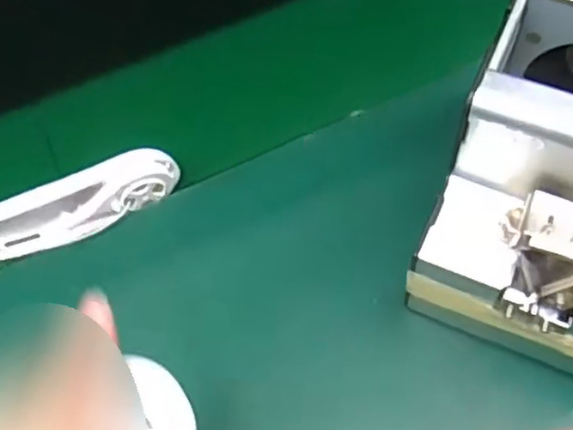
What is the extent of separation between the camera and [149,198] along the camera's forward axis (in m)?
0.47

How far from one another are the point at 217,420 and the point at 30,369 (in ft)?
0.70

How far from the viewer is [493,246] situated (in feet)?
1.16

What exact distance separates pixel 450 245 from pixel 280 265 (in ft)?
0.46

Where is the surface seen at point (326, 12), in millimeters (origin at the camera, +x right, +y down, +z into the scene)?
(32, -162, 530)

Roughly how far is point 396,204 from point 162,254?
0.525 ft

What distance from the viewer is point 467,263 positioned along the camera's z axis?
35.2cm

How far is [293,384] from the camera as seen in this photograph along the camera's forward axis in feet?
1.49

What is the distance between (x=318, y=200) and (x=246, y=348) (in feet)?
0.36

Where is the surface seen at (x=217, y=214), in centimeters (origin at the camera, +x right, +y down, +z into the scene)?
(-4.7, -0.1, 46.4)

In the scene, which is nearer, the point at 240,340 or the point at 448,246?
the point at 448,246

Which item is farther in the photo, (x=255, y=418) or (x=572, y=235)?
(x=255, y=418)

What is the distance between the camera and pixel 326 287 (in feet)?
1.50

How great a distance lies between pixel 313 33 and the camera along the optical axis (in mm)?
523

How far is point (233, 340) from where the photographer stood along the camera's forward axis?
0.46 metres

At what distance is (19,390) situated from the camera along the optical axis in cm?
25.3

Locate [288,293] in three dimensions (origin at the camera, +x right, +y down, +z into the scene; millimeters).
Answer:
(1, 54, 461)

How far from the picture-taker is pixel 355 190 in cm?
46.0

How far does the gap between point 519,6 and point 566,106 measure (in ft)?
0.23

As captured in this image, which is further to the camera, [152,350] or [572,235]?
[152,350]

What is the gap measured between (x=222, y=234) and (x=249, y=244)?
20 mm
